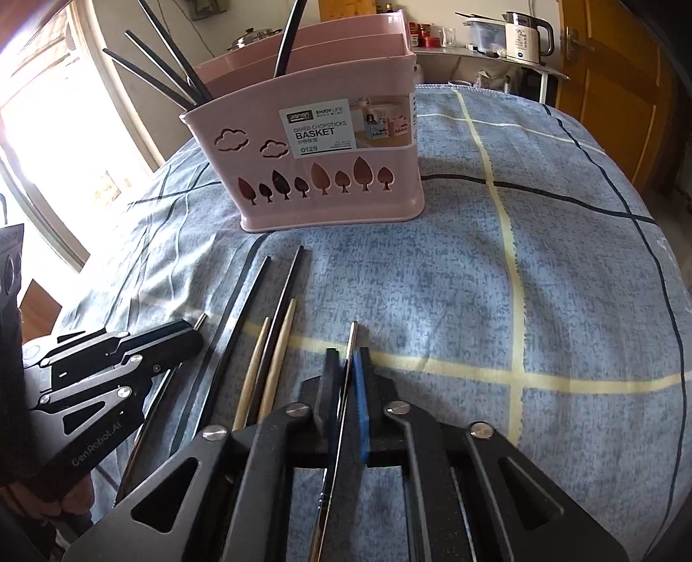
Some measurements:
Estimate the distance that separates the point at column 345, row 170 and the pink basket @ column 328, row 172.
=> The pink basket @ column 328, row 172 lies at a distance from the point at column 345, row 170 of about 1.1 cm.
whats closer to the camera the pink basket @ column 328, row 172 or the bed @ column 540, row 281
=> Between the pink basket @ column 328, row 172 and the bed @ column 540, row 281, the lens is nearest to the bed.
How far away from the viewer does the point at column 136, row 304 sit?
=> From the lens, the point at column 136, row 304 is about 18.4 cm away.
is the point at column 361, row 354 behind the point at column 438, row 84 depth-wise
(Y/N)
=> N
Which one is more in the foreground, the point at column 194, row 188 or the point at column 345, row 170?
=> Between the point at column 194, row 188 and the point at column 345, row 170, the one more in the foreground is the point at column 345, row 170.
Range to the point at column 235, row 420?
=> The point at column 235, row 420 lies at roughly 11.8 cm from the camera.
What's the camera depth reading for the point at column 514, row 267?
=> Seen from the camera, the point at column 514, row 267 lies at a depth of 13.3 cm.
